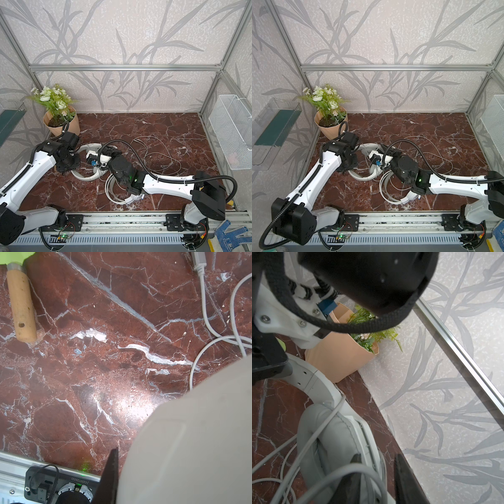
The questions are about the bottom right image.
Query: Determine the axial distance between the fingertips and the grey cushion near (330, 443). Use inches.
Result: approx. 0.8 in
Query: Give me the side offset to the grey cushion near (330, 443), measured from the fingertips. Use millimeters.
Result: 36 mm left
